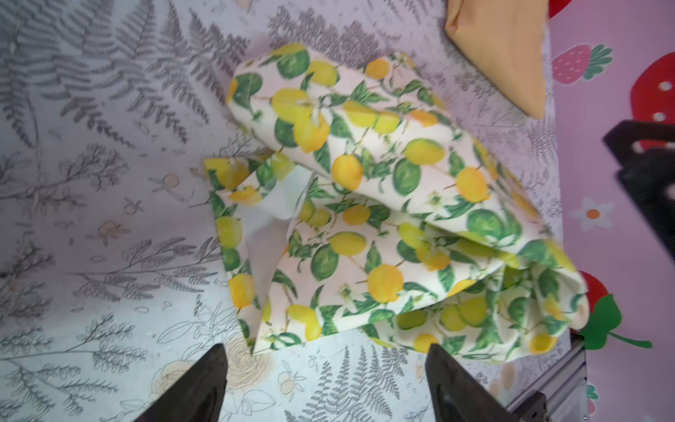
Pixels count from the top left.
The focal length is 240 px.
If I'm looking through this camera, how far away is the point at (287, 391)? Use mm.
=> Approximately 186 millimetres
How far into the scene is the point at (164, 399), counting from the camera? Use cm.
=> Approximately 6.6 centimetres
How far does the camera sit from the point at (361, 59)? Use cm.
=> Approximately 23.1 centimetres
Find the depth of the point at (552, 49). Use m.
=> Approximately 0.484 metres
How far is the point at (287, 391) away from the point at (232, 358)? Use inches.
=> Approximately 2.1 inches
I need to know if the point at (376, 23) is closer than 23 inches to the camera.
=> Yes
